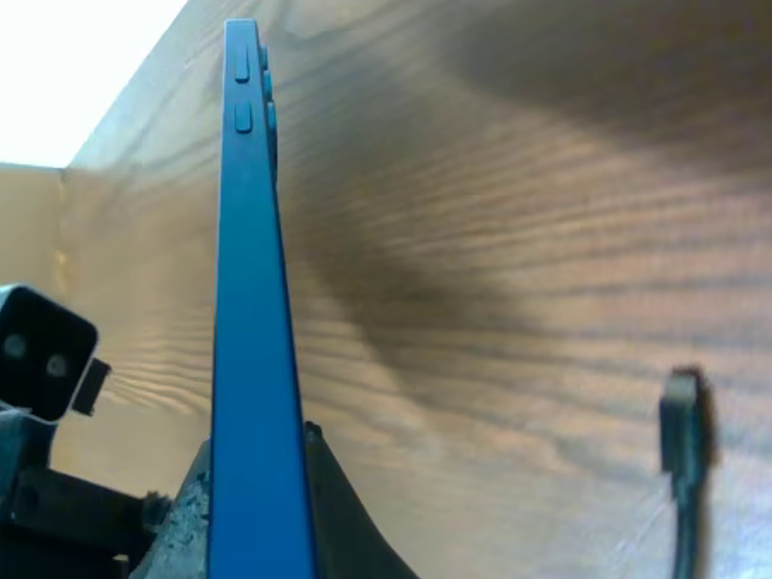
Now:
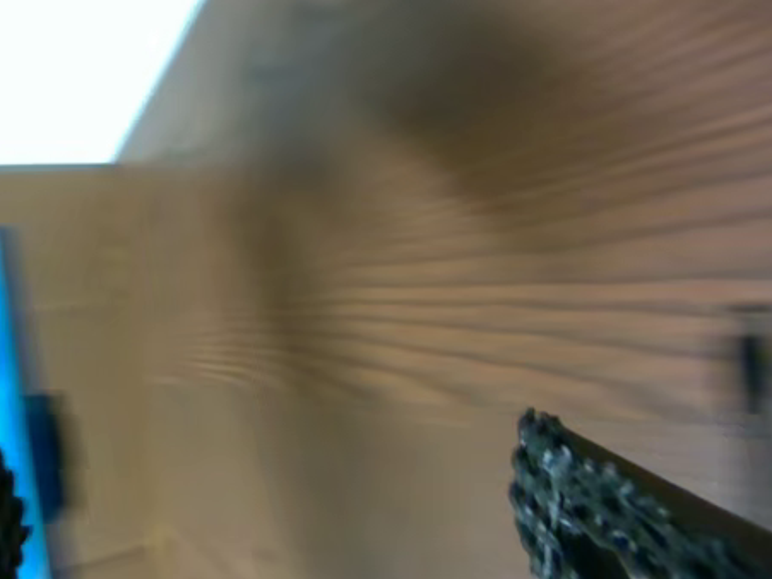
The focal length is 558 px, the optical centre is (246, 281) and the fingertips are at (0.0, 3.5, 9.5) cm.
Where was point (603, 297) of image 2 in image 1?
[543, 349]
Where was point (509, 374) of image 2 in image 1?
[446, 418]
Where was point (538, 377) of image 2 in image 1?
[474, 424]
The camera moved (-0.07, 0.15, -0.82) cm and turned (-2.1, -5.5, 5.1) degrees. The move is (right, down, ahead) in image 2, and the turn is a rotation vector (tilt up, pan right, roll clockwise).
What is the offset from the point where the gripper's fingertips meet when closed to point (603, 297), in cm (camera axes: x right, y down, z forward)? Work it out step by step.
Match in image 1: (543, 349)
Lens distortion: small, but the shift is too small to rely on once the turn is undone
Estimated depth ≈ 19.6 cm
Right of the camera ≈ 12.7 cm
Down from the camera ≈ 0.5 cm
Offset = (right, down, depth) - fingertips = (12.7, 0.5, 19.6) - (0.0, 3.5, 9.5) = (12.7, -3.0, 10.1) cm
Between the fingers? no
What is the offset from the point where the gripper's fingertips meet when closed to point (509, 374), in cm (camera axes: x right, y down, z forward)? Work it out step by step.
Match in image 1: (446, 418)
Lens distortion: small
Corrected for the turn = (446, 418) rotated by (2.1, 5.5, -5.1) degrees = (518, 380)
Parallax in x = 518 - 509 = 9 px, too small to triangulate
Estimated depth ≈ 23.6 cm
Right of the camera = (x - centre x) * depth / focal length = (509 - 246) * 23.6 / 558 = 11.1 cm
Down from the camera = (y - centre y) * depth / focal length = (374 - 281) * 23.6 / 558 = 3.9 cm
Offset = (right, down, depth) - fingertips = (11.1, 3.9, 23.6) - (0.0, 3.5, 9.5) = (11.1, 0.4, 14.1) cm
Between the fingers? no
